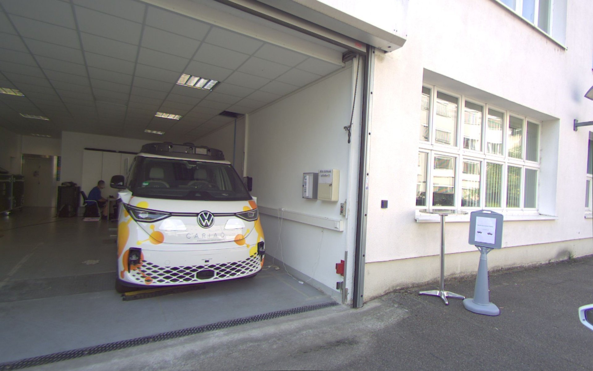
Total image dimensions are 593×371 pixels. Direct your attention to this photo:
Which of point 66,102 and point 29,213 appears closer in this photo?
point 66,102

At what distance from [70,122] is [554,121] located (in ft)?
42.8

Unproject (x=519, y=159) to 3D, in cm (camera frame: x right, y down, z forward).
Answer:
(491, -60, 676)

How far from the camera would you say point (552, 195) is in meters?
6.95

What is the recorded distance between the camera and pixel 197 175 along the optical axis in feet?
19.5

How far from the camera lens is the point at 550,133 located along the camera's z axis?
22.5ft

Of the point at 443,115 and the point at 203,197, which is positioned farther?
the point at 443,115

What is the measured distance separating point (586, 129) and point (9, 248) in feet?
44.1

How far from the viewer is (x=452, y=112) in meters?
5.50

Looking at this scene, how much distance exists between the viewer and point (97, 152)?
11.5m

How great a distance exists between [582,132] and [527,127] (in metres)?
1.74

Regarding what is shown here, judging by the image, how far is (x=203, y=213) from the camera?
3927 millimetres

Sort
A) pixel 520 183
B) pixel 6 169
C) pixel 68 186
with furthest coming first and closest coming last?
1. pixel 6 169
2. pixel 68 186
3. pixel 520 183

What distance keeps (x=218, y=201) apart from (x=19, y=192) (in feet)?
46.8

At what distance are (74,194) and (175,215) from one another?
9.48m

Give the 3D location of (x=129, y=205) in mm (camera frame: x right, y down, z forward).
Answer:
(-2063, 208, 3701)

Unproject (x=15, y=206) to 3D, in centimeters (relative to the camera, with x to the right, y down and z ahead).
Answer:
(-1215, 79, 1305)

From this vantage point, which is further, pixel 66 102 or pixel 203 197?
pixel 66 102

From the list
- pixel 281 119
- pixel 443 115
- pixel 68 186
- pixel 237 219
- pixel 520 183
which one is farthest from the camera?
pixel 68 186

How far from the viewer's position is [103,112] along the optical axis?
7.73 m

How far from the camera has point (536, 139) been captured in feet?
23.5

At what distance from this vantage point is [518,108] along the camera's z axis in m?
6.40

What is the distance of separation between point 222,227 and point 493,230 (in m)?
4.89
